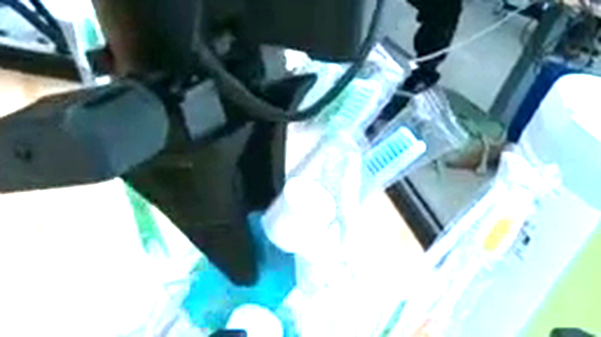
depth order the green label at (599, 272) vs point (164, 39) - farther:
the green label at (599, 272)
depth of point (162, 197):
293 mm
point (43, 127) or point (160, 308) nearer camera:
point (43, 127)
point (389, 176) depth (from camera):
341 mm
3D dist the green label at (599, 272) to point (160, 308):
203 mm
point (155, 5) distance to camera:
259 mm
